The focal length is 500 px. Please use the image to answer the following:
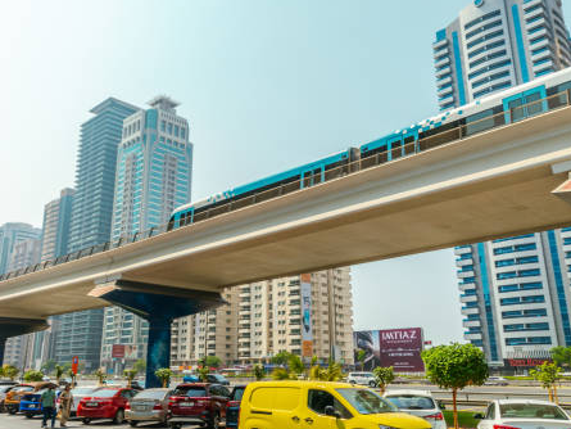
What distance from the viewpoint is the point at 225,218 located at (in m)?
31.8

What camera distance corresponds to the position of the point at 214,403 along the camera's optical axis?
19341 mm

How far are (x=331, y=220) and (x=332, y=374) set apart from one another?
936 centimetres

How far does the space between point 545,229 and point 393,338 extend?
4902cm

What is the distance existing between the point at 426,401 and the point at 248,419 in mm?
5288

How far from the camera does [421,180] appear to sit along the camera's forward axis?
22993 mm

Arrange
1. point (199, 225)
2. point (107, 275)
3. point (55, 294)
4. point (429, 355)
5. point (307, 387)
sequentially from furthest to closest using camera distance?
point (55, 294), point (107, 275), point (199, 225), point (429, 355), point (307, 387)

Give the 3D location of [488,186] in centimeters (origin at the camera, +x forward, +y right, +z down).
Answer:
(2159, 853, -117)

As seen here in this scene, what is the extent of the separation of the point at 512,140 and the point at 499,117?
112 cm

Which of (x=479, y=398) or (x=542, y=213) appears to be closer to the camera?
(x=542, y=213)

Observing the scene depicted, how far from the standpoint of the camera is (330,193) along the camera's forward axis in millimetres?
26554

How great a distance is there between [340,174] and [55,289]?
3341 cm

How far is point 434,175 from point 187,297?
98.6 feet

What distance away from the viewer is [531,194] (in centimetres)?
2298

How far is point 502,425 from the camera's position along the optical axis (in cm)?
1078

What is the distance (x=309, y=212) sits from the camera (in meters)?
27.4

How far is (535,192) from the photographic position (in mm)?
22681

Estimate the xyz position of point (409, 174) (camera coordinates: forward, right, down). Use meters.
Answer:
(23.47, 5.73, -1.87)

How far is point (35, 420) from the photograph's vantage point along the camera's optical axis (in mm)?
22924

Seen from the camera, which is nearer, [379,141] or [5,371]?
[379,141]

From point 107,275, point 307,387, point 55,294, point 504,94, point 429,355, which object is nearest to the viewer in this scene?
point 307,387

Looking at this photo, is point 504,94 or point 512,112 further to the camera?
point 504,94

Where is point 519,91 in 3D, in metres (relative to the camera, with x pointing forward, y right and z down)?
(23.98, 10.91, -5.75)
